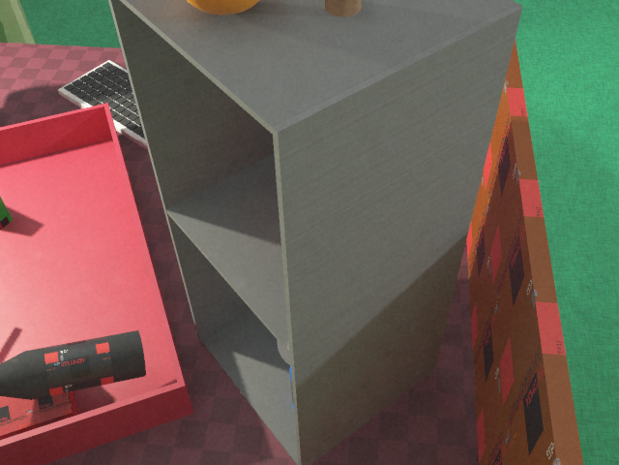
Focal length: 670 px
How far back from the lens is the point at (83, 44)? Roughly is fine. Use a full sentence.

The range from the camera to the point at (83, 44) is 291 cm.

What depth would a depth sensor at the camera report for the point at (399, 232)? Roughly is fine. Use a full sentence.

The point at (399, 232) lies at roughly 61 cm from the camera.

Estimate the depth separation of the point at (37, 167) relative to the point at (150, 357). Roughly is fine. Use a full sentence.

The depth offset of the point at (37, 167) relative to the point at (150, 357) is 26 cm.

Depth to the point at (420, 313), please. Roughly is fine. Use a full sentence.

The camera sees the point at (420, 313) at a depth of 76 cm.

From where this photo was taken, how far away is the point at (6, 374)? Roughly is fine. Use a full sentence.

Relative to the camera, the point at (6, 374) sits at a depth of 80 cm.

